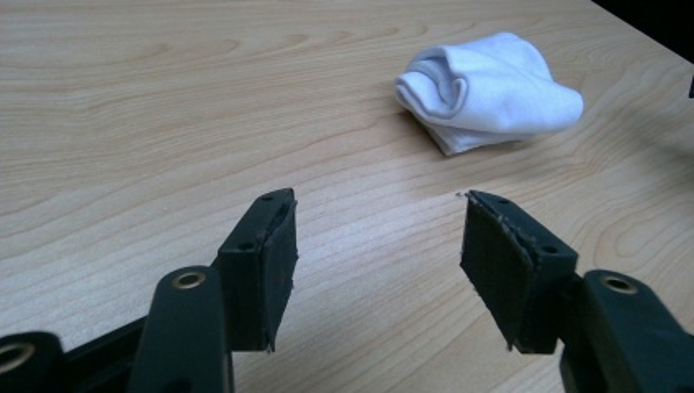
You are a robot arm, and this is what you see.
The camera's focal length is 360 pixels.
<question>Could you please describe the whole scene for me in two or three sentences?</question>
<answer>The photo looks across a light wood-grain surface, with the two black jaws of a gripper reaching in from the bottom, held open. A white cloth, folded and partly rolled, lies beyond them towards the upper right. The rest of the surface is mostly clear, and a dark area shows past its edge in the top right corner.</answer>
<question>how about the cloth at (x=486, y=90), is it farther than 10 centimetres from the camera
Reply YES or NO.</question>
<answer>YES</answer>
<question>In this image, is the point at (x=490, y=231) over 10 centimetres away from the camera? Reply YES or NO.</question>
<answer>NO</answer>
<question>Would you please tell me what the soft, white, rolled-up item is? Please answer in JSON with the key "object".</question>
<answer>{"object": "folded cloth"}</answer>
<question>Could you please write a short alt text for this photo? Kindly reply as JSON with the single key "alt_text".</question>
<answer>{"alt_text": "An open black robot gripper in front of a folded white cloth on a light wood-grain table."}</answer>
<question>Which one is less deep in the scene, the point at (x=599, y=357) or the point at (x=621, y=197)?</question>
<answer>The point at (x=599, y=357)</answer>
